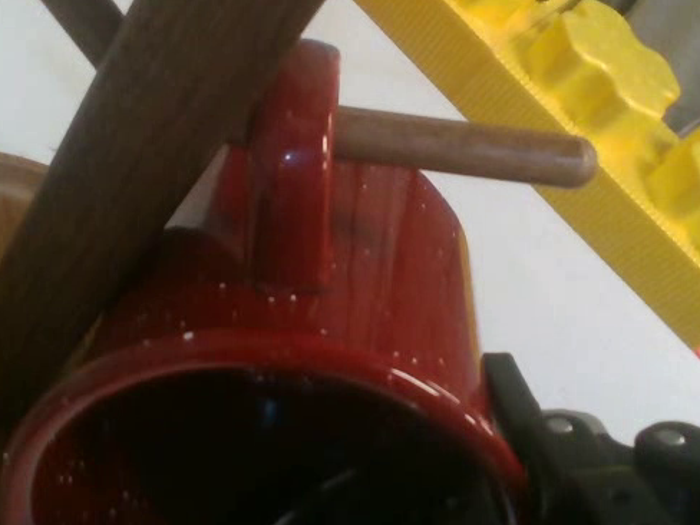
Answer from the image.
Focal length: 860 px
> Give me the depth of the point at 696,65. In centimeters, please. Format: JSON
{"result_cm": 90.0}
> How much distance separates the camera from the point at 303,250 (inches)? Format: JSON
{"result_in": 5.4}
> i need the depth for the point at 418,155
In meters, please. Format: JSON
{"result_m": 0.152}
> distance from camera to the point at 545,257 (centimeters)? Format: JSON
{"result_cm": 43.7}
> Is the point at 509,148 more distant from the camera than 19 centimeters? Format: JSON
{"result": false}
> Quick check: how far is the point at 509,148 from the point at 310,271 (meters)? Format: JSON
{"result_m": 0.041}
